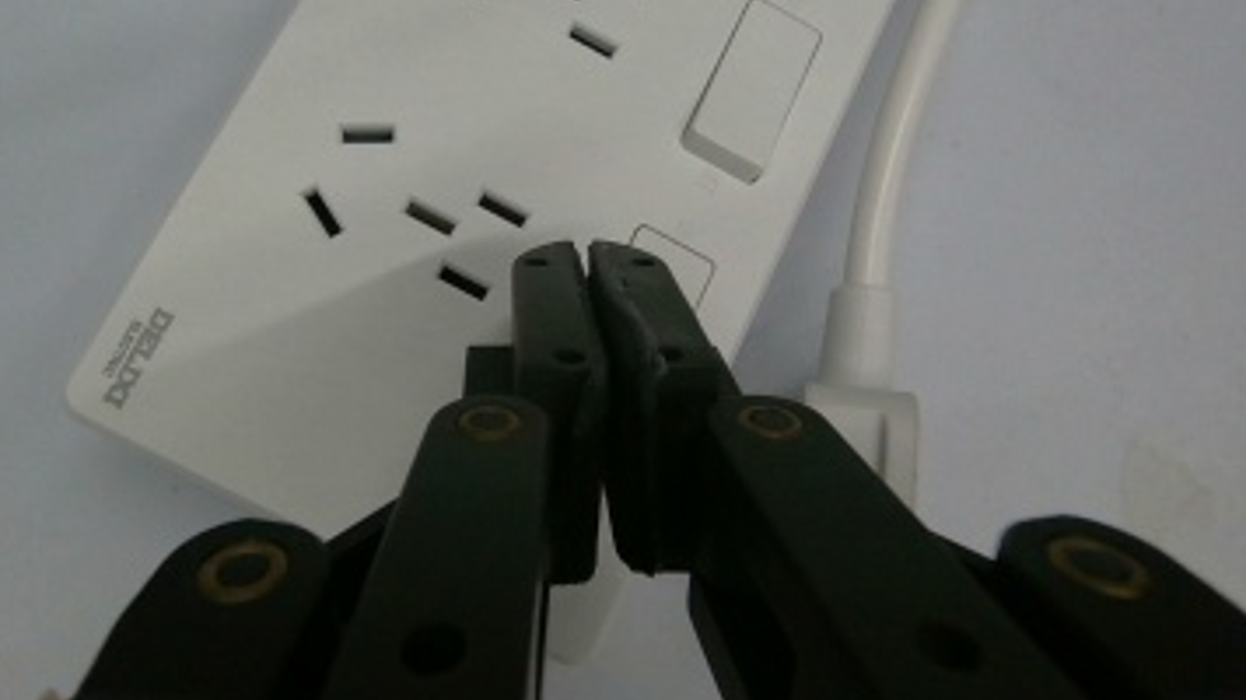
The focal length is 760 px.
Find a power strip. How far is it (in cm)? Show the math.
Position in the image: (565, 64)
Opposite edges: (295, 15), (759, 297)
Apparent span = sqrt((759 - 295)^2 + (297 - 15)^2) = 543 px
Actual span ≈ 8.4 cm
Depth = focal length * actual span / apparent span = 760 * 8.4 / 543 = 11.8 cm
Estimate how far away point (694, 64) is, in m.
0.122
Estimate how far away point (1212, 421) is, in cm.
15.2
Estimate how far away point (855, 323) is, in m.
0.121
